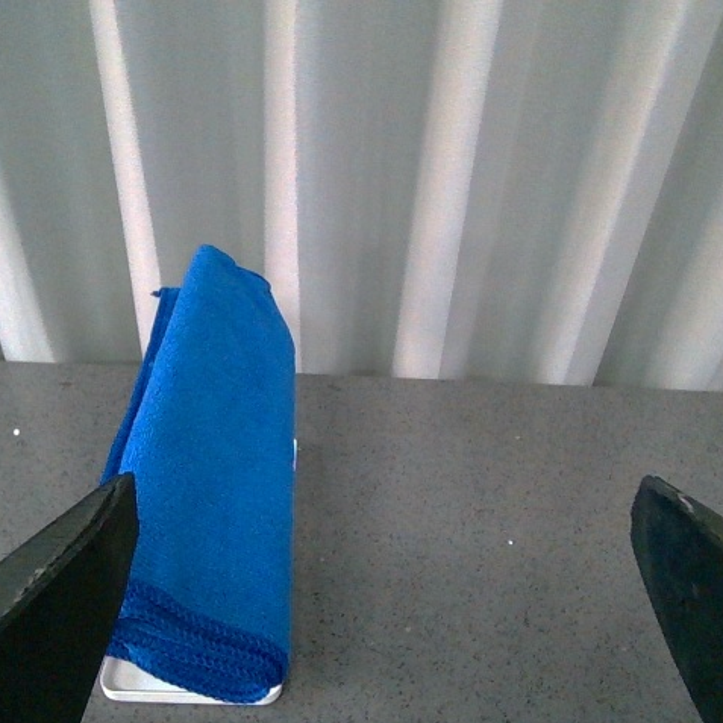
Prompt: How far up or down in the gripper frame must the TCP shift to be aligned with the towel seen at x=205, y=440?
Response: Move 122mm down.

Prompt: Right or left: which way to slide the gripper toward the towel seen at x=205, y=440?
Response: Left, I think.

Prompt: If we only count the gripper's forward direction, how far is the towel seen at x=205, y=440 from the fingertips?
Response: Looks like 183mm.

